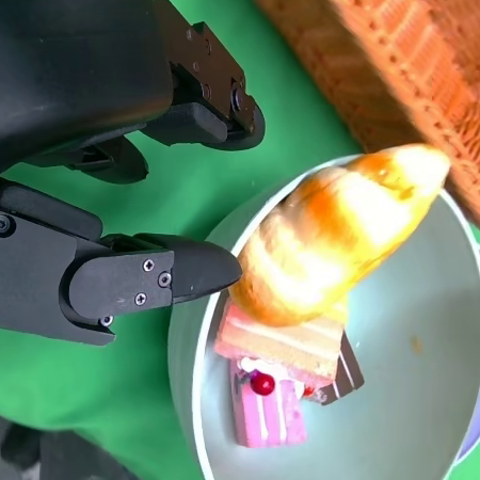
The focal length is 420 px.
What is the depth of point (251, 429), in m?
0.231
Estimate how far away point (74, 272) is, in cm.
11.1
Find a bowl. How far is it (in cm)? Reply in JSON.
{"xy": [416, 330], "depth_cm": 27.2}
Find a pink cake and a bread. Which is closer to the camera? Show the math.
Pink cake: pixel (269, 420), depth ≈ 23.2 cm
Bread: pixel (350, 213), depth ≈ 16.0 cm
Depths: 16.0 < 23.2
Closer: bread
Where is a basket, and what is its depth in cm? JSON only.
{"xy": [350, 16], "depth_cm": 21.4}
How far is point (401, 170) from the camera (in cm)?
15.9
